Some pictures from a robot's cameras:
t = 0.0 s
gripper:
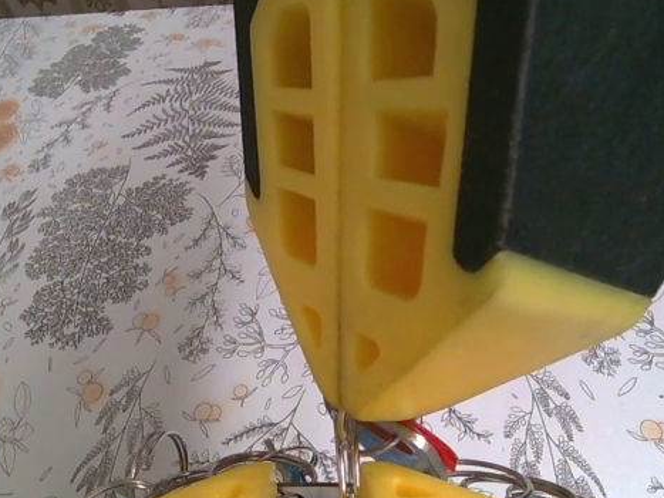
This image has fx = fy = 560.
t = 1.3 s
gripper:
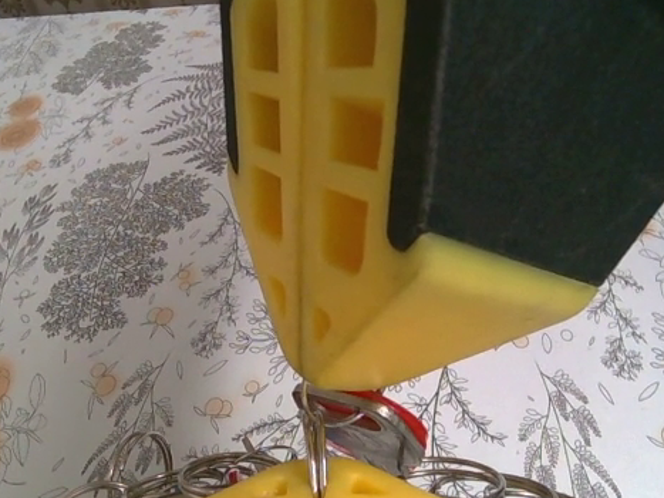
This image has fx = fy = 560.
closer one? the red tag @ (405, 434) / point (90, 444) red tag @ (405, 434)
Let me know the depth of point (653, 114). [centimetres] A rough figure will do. 7
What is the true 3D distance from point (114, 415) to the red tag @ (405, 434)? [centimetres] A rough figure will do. 19
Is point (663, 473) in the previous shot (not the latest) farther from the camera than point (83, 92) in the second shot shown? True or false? False.
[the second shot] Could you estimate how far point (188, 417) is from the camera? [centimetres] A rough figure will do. 26
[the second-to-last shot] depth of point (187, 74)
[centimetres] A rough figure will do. 48
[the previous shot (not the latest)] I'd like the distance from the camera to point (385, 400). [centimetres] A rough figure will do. 7
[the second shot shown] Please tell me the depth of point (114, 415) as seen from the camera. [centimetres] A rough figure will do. 26
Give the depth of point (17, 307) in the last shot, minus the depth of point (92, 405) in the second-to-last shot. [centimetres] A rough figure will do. 5
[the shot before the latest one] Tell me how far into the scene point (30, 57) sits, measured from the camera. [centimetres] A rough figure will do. 52
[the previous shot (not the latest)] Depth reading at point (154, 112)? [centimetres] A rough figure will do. 44
